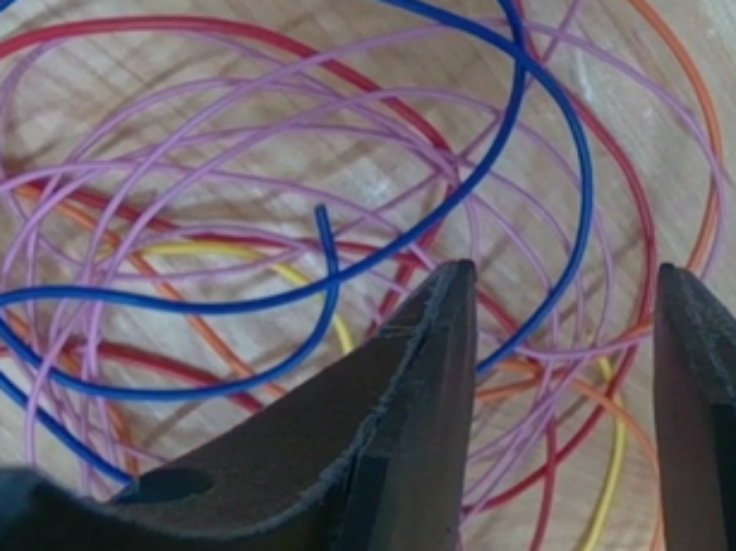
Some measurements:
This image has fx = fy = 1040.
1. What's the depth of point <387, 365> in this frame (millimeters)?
The depth is 106 millimeters.
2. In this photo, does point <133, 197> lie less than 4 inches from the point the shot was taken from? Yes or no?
no
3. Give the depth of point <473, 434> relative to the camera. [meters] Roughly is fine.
Roughly 0.21 meters.
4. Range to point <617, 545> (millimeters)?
Looks like 231 millimeters.
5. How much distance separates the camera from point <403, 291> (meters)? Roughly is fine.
0.19 meters from the camera.
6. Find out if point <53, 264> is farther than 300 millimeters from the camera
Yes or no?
no
